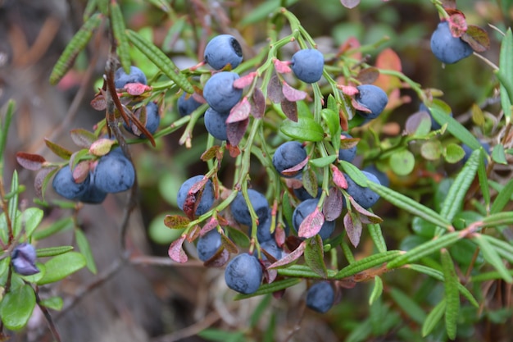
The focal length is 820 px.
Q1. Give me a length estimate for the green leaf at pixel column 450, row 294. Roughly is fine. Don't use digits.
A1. Two centimetres

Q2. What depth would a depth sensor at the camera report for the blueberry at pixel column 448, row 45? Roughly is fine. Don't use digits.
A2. Eighteen centimetres

